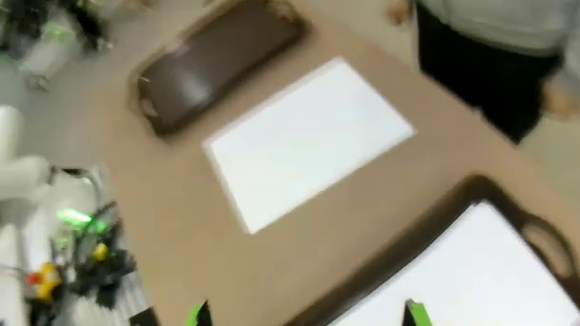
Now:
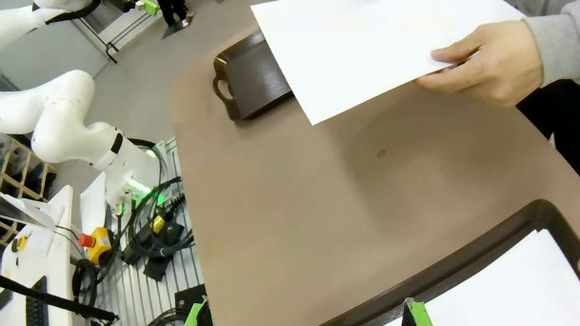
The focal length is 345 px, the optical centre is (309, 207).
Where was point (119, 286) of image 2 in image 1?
[74, 319]
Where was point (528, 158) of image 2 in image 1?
[457, 135]
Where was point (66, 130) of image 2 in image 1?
[2, 168]
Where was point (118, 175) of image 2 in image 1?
[56, 207]
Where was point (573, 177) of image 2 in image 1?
[504, 147]
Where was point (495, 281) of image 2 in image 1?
[440, 260]
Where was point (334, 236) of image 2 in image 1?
[273, 239]
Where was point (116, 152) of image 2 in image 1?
[51, 183]
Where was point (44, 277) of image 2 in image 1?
[2, 321]
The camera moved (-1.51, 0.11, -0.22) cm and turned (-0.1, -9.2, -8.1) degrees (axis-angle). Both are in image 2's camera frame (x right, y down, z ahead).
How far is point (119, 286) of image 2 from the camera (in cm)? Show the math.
In image 1: (74, 319)
Lens distortion: too large to triangulate
Depth by eye: about 79.4 cm
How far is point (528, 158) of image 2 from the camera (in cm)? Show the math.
In image 1: (457, 135)
Lens distortion: too large to triangulate
Depth by eye: about 44.0 cm
